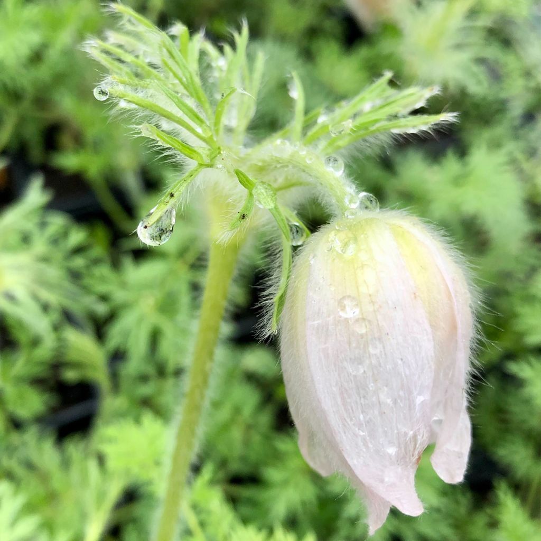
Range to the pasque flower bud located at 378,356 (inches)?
4.0 inches
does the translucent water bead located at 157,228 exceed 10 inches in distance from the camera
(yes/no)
no
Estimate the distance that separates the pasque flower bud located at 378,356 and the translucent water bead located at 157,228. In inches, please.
1.3 inches
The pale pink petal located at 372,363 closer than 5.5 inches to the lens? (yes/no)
yes
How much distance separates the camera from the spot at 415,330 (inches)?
4.0 inches
